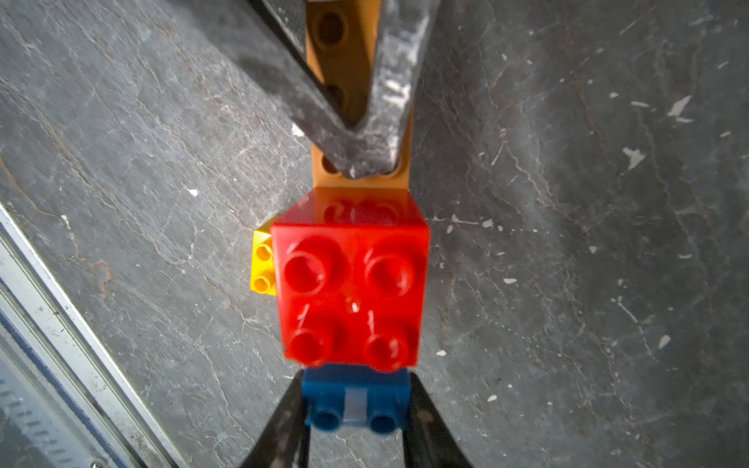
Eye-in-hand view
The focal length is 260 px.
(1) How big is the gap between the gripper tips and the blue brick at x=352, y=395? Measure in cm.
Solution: The fingertips are 1.7cm from the blue brick at x=352, y=395.
